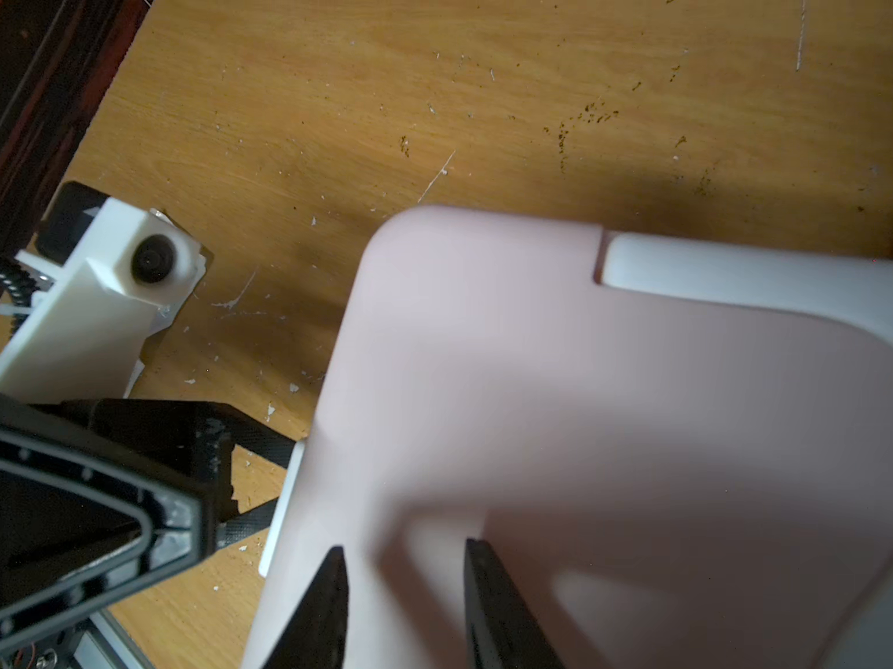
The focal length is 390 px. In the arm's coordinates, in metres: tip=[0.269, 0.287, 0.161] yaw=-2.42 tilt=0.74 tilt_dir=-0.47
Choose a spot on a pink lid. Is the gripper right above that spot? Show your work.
Pink lid: at (619, 451)
Going straight down, the gripper lands at: (404, 562)
Gap right in the picture ≈ 0.051 m
Gap up in the picture ≈ 0.027 m
Picture right, in the arm's axes = (cos(yaw), sin(yaw)) = (cos(-2.42), sin(-2.42)) = (-0.751, -0.661)
Picture up, in the arm's axes = (-sin(yaw), cos(yaw)) = (0.661, -0.751)
Move = gap right × picture right + gap up × picture up = 0.051 × (-0.751, -0.661) + 0.027 × (0.661, -0.751) = (-0.020, -0.054) m
Target = tip + move = (0.269, 0.287) + (-0.020, -0.054) = (0.249, 0.233) m
Length of the move = √((-0.020)² + (-0.054)²) = 0.058 m
Lined up (within 0.02 m)? 0.058 ≥ 0.02, so no
